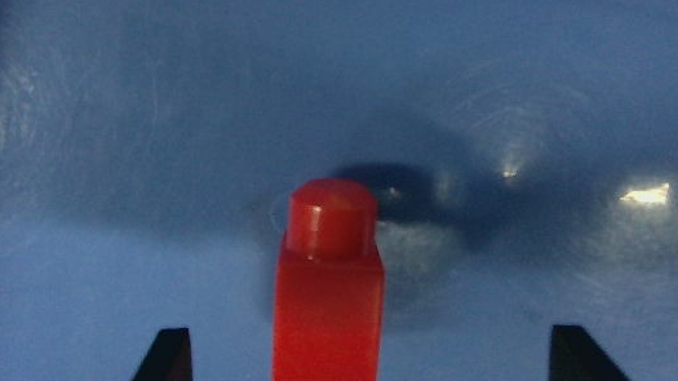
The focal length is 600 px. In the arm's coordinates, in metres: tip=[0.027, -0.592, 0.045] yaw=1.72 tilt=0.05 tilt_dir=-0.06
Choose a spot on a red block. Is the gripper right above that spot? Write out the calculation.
Red block: pixel (331, 273)
Spot straight below the gripper: (371, 322)
Error right in the image ≈ -0.012 m
Error up in the image ≈ 0.014 m
Image right, in the arm's axes = (cos(yaw), sin(yaw)) = (cos(1.72), sin(1.72)) = (-0.149, 0.989)
Image up, in the arm's axes = (-sin(yaw), cos(yaw)) = (-0.989, -0.149)
Move = error right · image right + error up · image up = -0.012 · (-0.149, 0.989) + 0.014 · (-0.989, -0.149) = (-0.012, -0.014) m
New position = tip + move = (0.027, -0.592) + (-0.012, -0.014) = (0.015, -0.606) m
Length of the move = √((-0.012)² + (-0.014)²) = 0.018 m
Lined up (within 0.02 m)? 0.018 < 0.02, so yes
